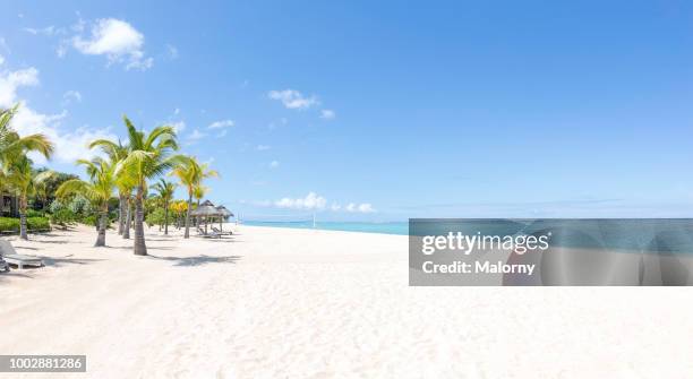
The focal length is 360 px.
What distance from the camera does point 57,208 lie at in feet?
105

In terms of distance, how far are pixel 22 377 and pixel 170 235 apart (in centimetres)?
2689

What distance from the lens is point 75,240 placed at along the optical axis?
2019 cm

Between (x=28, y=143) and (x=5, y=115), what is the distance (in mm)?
1840

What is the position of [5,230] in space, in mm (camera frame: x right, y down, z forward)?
(-20498, 2448, 21719)

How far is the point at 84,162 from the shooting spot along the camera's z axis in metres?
18.0

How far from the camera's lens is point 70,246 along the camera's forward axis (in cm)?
1683

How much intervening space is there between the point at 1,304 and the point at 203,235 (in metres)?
22.2

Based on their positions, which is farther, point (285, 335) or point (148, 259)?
point (148, 259)

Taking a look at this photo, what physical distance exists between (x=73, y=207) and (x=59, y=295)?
30362 millimetres

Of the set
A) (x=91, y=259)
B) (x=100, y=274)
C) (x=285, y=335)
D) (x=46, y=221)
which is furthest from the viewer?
(x=46, y=221)

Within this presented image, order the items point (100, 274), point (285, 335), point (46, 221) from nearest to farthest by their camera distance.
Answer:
1. point (285, 335)
2. point (100, 274)
3. point (46, 221)

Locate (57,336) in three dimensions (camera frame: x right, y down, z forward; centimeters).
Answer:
(-416, 212, 520)

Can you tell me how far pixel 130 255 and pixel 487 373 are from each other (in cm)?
1421

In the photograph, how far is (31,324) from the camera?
222 inches

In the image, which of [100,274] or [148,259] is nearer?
[100,274]

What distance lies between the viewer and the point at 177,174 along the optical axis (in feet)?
85.6

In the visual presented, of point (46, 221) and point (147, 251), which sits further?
point (46, 221)

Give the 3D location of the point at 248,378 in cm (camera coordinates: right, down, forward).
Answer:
(-112, 216, 413)

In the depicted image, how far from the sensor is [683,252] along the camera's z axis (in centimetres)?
2053

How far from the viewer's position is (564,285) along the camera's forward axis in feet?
32.4

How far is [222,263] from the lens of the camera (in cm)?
1305

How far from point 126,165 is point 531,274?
13.7 metres
